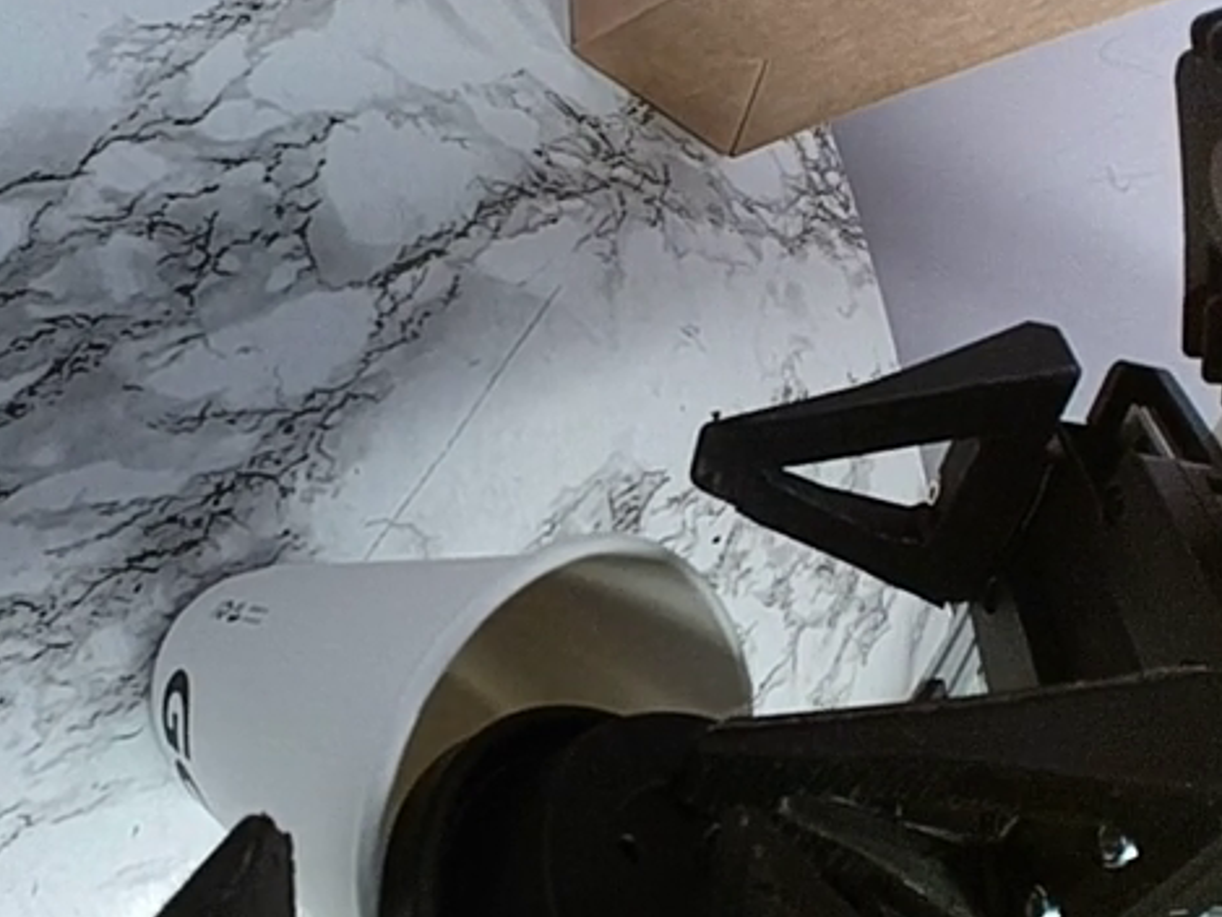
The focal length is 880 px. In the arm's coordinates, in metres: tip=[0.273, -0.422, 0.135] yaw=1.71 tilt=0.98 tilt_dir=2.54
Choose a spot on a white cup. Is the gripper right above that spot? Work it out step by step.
White cup: pixel (311, 686)
Spot straight below the gripper: (501, 855)
Offset right in the image ≈ -0.004 m
Offset up in the image ≈ 0.018 m
Image right, in the arm's axes = (cos(yaw), sin(yaw)) = (cos(1.71), sin(1.71)) = (-0.139, 0.990)
Image up, in the arm's axes = (-sin(yaw), cos(yaw)) = (-0.990, -0.139)
Move = offset right · image right + offset up · image up = -0.004 · (-0.139, 0.990) + 0.018 · (-0.990, -0.139) = (-0.017, -0.006) m
New position = tip + move = (0.273, -0.422) + (-0.017, -0.006) = (0.256, -0.428) m
Length of the move = √((-0.017)² + (-0.006)²) = 0.018 m
Lined up (within 0.02 m)? 0.018 < 0.02, so yes
